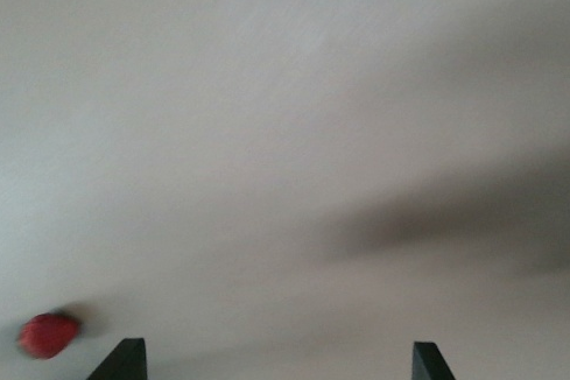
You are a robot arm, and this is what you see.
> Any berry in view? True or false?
True.
